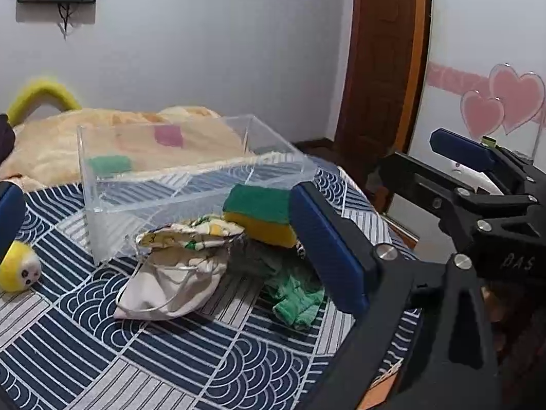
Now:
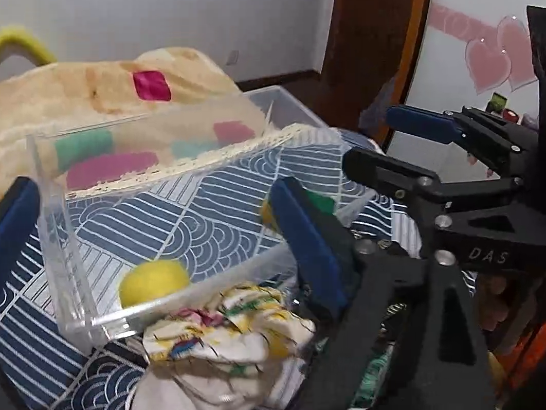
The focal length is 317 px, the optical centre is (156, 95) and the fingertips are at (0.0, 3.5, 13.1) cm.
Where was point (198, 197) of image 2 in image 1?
[188, 185]
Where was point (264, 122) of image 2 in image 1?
[243, 145]
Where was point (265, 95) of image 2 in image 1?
[240, 121]
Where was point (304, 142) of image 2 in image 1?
[276, 160]
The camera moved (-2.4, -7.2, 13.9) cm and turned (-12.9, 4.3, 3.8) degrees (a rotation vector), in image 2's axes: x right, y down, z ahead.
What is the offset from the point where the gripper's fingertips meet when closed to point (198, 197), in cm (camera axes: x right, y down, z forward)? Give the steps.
In image 1: (188, 185)
Lens distortion: small
Without the rotation = (188, 185) rotated by (12.9, -4.3, -3.8) degrees = (167, 110)
Disparity in y = 110 - 197 = -87 px
Pixels from centre = 110 - 95 = 15 px
Depth = (focal length · move down - pixels from centre · move ahead) / disparity = (317 · (-7.2) - 15 · 13.9) / (-87) = (-2282.4 - 208.5) / (-87) = -2490.9 / (-87) = 28.6 cm
Right of the camera ≈ 3.9 cm
Down from the camera ≈ 9.6 cm
From the fingertips = (right, down, depth) - fingertips = (3.9, 9.6, 28.6) - (0.0, 3.5, 13.1) = (3.9, 6.1, 15.5) cm
Between the fingers? no
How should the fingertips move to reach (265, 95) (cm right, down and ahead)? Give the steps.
In image 1: (240, 121)
Lens distortion: small
Without the rotation = (240, 121) rotated by (12.9, -4.3, -3.8) degrees = (215, 45)
Disparity in x = 215 - 265 = -50 px
Pixels from centre = 215 - 156 = 59 px
Depth = (focal length · move right - pixels from centre · move ahead) / disparity = (317 · (-2.4) - 59 · 13.9) / (-50) = (-760.8 - 820.1) / (-50) = -1580.9 / (-50) = 31.6 cm
Right of the camera ≈ 11.3 cm
Down from the camera ≈ 0.1 cm
From the fingertips = (right, down, depth) - fingertips = (11.3, 0.1, 31.6) - (0.0, 3.5, 13.1) = (11.3, -3.4, 18.5) cm
Between the fingers? no
